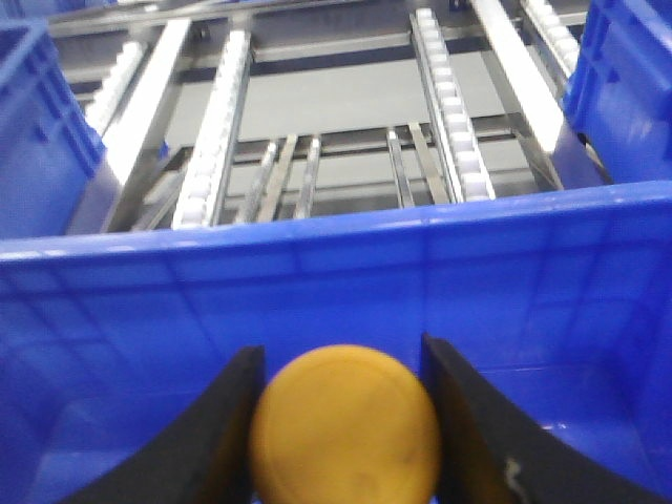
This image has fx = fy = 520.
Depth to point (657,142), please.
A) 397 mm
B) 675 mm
A) 397 mm
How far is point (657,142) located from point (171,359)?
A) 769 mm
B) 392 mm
B) 392 mm
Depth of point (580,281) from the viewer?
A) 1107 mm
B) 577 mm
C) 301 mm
C) 301 mm
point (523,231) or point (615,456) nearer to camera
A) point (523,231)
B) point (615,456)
A) point (523,231)
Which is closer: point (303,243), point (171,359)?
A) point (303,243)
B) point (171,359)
A) point (303,243)
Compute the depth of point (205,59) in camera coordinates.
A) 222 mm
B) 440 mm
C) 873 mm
C) 873 mm
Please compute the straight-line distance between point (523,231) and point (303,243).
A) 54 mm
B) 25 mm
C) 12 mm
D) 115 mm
D) 115 mm
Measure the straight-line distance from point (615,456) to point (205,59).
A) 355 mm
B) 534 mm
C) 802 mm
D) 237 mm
C) 802 mm
